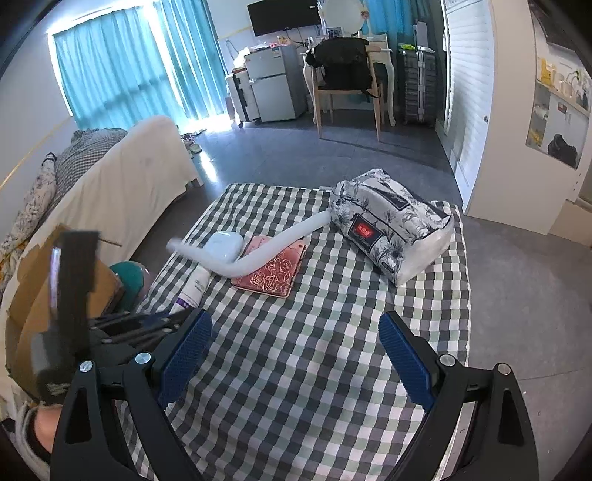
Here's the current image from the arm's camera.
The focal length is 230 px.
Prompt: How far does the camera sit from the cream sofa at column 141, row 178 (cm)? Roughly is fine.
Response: 100 cm

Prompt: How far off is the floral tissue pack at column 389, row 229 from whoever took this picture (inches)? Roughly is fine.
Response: 8 in

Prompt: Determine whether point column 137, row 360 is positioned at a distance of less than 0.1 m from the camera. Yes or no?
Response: yes

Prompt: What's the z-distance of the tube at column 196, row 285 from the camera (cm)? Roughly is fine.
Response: 23 cm

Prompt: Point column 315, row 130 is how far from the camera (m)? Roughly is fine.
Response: 1.74 m

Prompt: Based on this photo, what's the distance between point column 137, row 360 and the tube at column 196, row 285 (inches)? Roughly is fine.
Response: 7 in

